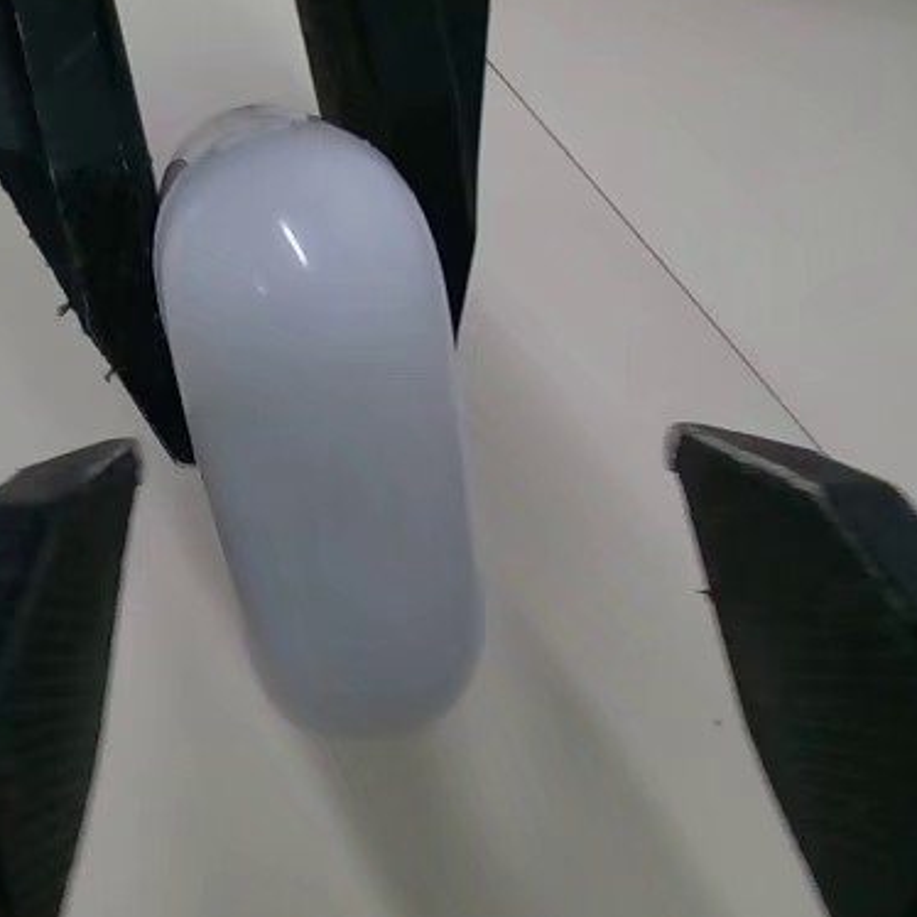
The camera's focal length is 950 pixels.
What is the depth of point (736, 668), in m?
0.09
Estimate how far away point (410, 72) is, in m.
0.10
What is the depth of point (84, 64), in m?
0.09
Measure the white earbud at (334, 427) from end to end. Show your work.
True size ≈ 6.2 cm
Opposite edges: (258, 108), (405, 726)
Size in the image = √((405 - 258)² + (726 - 108)²) = 635 px
